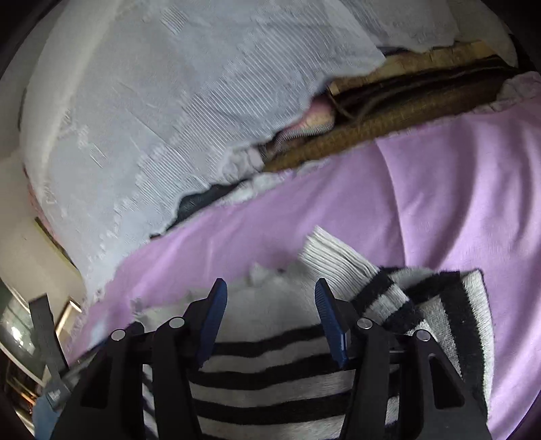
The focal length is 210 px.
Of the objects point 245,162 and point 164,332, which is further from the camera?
point 245,162

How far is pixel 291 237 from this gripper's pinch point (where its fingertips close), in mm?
85

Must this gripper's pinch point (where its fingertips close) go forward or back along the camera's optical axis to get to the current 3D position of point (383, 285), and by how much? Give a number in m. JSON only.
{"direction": "back", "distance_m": 0.022}

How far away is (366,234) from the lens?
15.6cm

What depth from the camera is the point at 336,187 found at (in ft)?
0.678

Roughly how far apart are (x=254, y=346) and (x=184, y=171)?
0.452 metres

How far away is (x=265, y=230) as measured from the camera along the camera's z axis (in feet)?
0.783

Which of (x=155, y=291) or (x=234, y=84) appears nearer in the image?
(x=234, y=84)

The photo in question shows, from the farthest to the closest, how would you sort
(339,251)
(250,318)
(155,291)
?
(155,291) > (250,318) > (339,251)

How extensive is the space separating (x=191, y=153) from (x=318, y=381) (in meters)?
0.472

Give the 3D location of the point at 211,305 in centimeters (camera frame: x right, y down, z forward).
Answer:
(-2.9, 3.6, 9.2)

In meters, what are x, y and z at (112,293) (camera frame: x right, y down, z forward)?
(-0.507, 0.203, 0.494)

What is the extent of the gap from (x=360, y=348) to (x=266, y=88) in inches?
14.17

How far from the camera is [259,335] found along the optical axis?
0.148 metres

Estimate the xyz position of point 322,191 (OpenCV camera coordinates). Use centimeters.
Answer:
(5.4, -4.1, 21.8)

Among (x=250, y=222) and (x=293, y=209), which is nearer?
(x=293, y=209)

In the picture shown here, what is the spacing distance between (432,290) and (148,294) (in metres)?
0.423

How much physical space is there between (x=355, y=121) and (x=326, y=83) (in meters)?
0.086

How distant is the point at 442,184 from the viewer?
4.93 inches

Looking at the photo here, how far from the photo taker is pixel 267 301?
0.174 m

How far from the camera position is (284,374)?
10.8 centimetres

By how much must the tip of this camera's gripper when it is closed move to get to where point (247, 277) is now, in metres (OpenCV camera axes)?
(-0.027, 0.014, 0.089)

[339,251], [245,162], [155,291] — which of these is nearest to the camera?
[339,251]

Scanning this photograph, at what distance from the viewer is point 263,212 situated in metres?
0.260

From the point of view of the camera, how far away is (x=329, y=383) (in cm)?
9.1

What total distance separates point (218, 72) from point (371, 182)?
1.034ft

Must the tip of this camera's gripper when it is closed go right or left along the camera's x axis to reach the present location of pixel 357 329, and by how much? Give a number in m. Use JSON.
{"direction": "right", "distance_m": 0.034}
